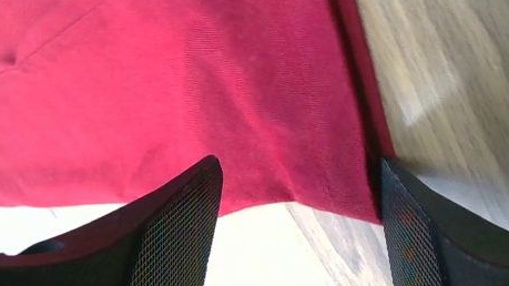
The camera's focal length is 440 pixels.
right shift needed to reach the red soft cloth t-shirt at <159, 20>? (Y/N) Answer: N.
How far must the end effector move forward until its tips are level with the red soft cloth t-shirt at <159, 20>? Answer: 0.057 metres.
